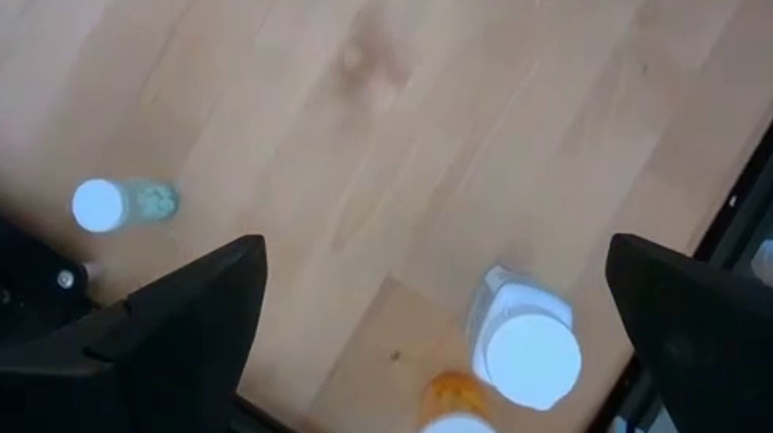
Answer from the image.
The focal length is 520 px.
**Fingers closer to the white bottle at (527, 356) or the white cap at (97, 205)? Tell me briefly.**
closer: the white bottle

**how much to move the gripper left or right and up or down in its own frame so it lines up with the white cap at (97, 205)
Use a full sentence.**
The gripper should go 15.3 cm to the left and 4.6 cm down.

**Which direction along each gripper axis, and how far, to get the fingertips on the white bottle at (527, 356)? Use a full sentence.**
It's 4.9 cm to the right, 9.0 cm down and 7.8 cm forward in the gripper's frame.

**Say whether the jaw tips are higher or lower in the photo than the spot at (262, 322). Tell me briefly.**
In the photo, the jaw tips appear higher than the spot at (262, 322).

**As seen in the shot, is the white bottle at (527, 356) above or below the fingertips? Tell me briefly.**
In the shot, the white bottle at (527, 356) is below the fingertips.

